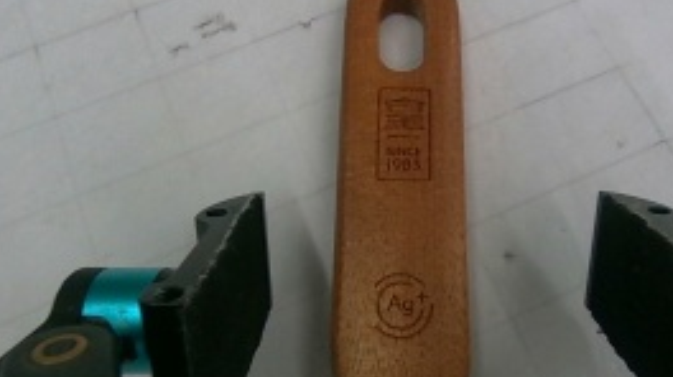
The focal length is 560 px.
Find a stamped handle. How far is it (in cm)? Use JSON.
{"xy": [401, 332], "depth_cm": 9.7}
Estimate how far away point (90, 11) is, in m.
0.128
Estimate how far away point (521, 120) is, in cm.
12.0
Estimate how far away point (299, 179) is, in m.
0.116
